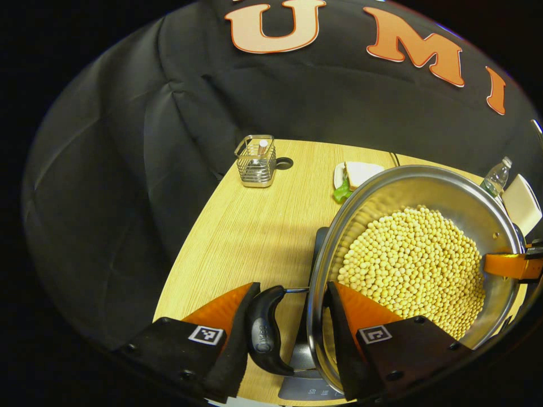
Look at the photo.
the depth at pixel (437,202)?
15.5 centimeters
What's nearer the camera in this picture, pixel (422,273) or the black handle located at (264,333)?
the black handle located at (264,333)
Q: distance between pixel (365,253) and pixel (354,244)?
1.6 centimeters
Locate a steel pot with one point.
(423,183)
